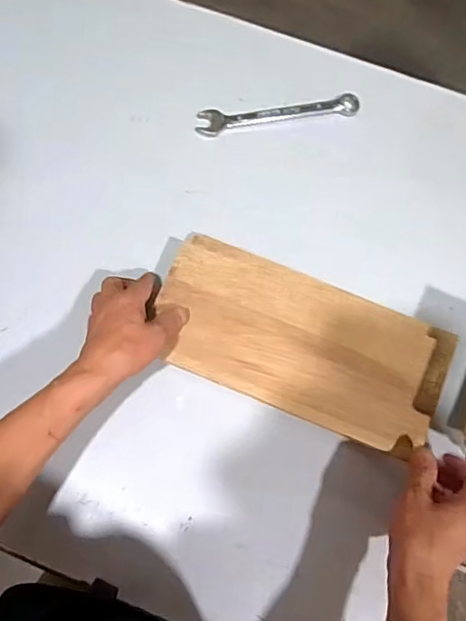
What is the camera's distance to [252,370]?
547 millimetres

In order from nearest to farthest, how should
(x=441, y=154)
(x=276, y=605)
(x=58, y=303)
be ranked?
1. (x=276, y=605)
2. (x=58, y=303)
3. (x=441, y=154)

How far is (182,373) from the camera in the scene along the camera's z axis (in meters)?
0.570

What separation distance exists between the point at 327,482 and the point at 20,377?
361 millimetres

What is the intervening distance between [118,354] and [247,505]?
220 mm

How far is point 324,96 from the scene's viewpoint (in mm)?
714

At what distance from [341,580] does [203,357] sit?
26.8 centimetres

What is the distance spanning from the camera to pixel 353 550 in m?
0.537

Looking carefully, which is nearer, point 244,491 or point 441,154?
point 244,491

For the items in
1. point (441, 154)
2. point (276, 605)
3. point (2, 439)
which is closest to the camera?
point (2, 439)

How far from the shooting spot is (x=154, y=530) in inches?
20.57

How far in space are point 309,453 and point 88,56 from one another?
0.597 metres

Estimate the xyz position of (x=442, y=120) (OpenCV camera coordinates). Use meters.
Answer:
(0.248, -0.223, 0.720)

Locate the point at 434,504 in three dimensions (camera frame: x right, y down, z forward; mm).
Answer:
(173, 174, 471)

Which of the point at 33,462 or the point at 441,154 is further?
the point at 441,154

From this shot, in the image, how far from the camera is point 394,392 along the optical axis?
0.554 m

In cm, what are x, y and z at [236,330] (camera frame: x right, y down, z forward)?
(0.1, 2.7, 56.5)

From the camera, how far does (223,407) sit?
0.568 m

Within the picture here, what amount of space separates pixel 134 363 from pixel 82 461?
0.148 meters

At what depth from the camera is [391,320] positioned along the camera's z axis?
1.915ft

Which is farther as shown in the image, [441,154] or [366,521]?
[441,154]

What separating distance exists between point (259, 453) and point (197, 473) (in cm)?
7.0

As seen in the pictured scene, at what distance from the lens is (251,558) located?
0.526m
